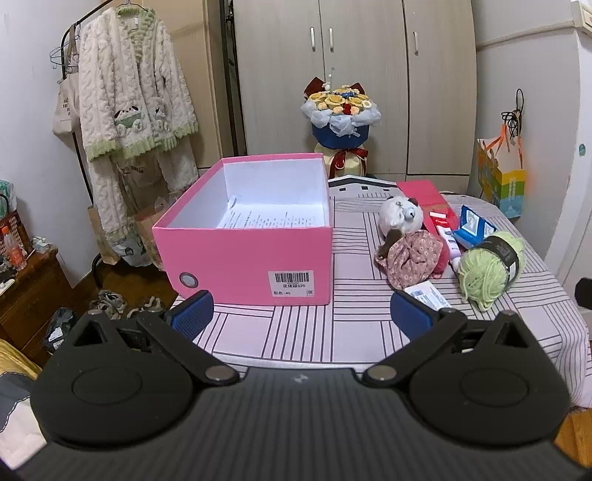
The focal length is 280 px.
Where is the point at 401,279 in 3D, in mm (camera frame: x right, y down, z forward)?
(129, 63, 326)

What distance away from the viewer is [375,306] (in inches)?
12.48

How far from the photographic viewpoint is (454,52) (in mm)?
871

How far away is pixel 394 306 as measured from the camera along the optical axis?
0.413 feet

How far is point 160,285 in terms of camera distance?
4.450 feet

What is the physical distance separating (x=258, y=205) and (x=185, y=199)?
0.212 m

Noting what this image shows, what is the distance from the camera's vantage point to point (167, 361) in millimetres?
59

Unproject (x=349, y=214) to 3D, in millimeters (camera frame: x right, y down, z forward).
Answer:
(96, -27, 522)

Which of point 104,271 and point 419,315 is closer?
point 419,315

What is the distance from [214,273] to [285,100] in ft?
3.106

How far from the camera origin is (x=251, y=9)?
85.9 cm

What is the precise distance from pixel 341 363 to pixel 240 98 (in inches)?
43.60

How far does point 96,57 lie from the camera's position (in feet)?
2.040

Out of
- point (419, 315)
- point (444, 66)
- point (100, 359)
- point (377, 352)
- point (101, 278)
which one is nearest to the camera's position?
point (100, 359)

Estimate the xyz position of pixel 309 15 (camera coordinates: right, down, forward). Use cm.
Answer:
(4.3, -85.6, 86.7)

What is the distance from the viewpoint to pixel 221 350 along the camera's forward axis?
0.879 feet

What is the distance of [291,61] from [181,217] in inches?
35.87

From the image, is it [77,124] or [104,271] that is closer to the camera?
[77,124]

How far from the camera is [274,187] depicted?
1.803 feet

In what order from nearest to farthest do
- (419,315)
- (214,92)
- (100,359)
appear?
(100,359), (419,315), (214,92)

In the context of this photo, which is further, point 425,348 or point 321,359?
point 321,359

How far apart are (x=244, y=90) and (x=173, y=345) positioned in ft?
3.818

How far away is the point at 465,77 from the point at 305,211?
1.033m
